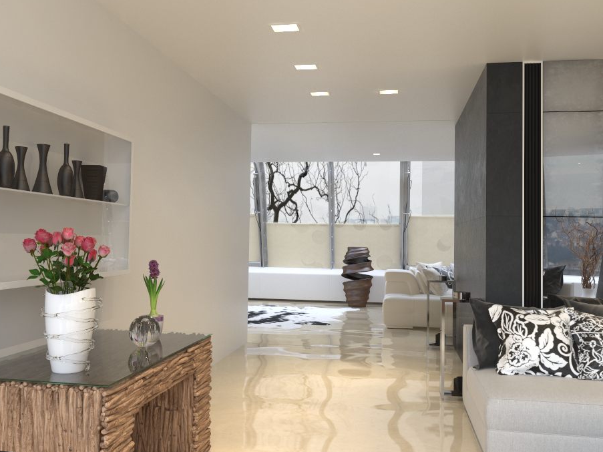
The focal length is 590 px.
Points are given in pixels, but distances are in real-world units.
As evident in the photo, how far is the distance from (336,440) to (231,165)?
149 inches

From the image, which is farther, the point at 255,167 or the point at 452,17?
the point at 255,167

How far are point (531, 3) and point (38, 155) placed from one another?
3.11 m

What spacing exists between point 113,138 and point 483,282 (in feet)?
10.8

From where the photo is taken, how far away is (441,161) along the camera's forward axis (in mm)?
12319

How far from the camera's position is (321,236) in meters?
13.2

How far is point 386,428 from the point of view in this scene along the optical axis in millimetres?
4344

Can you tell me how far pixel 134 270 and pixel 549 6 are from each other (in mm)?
3406

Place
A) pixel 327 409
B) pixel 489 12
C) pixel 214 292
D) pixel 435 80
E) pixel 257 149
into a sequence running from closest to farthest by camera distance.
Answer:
1. pixel 489 12
2. pixel 327 409
3. pixel 435 80
4. pixel 214 292
5. pixel 257 149

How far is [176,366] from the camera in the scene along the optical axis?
10.4 ft

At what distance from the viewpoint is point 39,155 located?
2.94 m

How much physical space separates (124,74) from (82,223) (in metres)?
1.37

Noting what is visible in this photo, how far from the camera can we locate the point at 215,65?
524 cm

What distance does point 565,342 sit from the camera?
13.7ft

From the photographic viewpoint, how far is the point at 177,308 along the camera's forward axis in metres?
5.33

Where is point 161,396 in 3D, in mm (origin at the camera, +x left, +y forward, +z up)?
(848, 3580, -1029)

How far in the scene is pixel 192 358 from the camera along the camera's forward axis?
3.46 metres

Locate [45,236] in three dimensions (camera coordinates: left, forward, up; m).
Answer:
(1.13, 2.59, -0.05)

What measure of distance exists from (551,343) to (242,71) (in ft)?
11.3

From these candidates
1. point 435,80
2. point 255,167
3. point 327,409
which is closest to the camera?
point 327,409

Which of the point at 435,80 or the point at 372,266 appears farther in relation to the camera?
the point at 372,266

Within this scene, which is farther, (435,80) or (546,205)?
(435,80)

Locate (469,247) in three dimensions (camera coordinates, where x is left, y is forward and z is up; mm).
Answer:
(-1736, 6154, -220)
